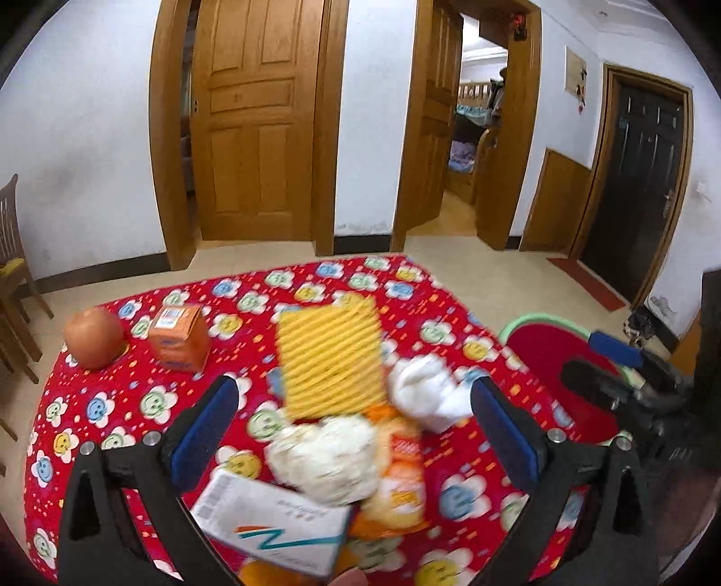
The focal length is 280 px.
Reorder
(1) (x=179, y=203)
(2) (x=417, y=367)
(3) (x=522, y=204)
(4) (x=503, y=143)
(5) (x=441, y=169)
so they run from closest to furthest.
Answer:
1. (2) (x=417, y=367)
2. (1) (x=179, y=203)
3. (4) (x=503, y=143)
4. (3) (x=522, y=204)
5. (5) (x=441, y=169)

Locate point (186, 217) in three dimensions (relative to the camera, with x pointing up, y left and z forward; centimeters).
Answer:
(48.9, 104.1, 140.8)

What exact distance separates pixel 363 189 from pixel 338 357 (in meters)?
1.380

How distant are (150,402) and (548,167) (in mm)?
2382

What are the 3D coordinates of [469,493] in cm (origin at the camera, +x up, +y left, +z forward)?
(-14.2, -8.2, 15.2)

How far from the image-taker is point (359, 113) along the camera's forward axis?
1.161 m

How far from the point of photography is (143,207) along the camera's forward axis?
111.4 centimetres

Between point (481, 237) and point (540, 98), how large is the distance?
4.148ft

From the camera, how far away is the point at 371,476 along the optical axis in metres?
0.127

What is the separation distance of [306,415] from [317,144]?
143.6cm

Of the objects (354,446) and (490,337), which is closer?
(354,446)

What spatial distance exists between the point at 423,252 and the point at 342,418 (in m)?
1.694

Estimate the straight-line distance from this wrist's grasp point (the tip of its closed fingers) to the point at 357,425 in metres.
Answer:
0.035

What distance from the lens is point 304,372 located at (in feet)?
0.615

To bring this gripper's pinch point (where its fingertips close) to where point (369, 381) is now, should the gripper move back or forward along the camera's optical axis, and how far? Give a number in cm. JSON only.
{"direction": "forward", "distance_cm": 6.7}

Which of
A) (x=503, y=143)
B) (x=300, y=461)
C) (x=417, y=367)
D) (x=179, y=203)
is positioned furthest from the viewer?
(x=503, y=143)

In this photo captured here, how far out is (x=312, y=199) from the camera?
1.558 meters

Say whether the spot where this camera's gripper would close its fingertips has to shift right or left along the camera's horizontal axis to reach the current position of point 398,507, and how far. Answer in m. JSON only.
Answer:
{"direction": "right", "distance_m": 0.024}

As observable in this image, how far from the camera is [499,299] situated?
138.0cm

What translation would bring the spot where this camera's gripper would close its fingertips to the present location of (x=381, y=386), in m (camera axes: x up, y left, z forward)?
(-0.031, -0.018, 0.067)

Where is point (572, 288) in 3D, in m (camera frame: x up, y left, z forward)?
(0.073, -1.565, 1.567)

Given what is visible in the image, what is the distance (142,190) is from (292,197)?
0.900 metres

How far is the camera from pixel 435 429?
183mm

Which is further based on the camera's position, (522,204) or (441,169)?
(441,169)

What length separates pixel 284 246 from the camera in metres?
1.663

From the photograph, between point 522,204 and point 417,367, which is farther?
point 522,204

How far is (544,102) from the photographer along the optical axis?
4.056ft
